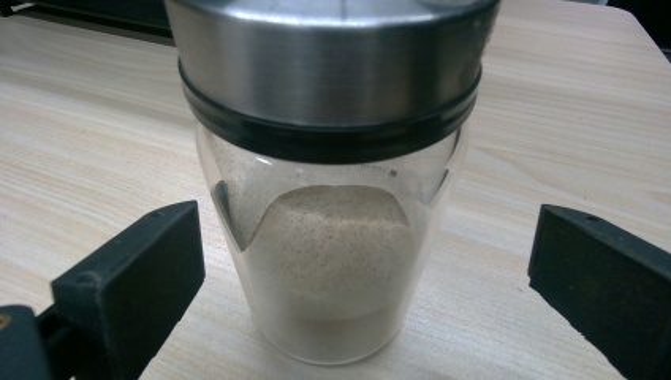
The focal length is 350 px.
Input: Ranking the surface at column 149, row 140 and the shaker at pixel column 333, row 238 by distance from the camera, which comes out farther? Return JSON.
Output: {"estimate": "surface at column 149, row 140"}
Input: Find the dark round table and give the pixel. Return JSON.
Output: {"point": null}
Input: Where in the image do you see the table, and how far from the camera (in cm)? Return JSON.
Output: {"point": [97, 119], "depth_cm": 21.3}
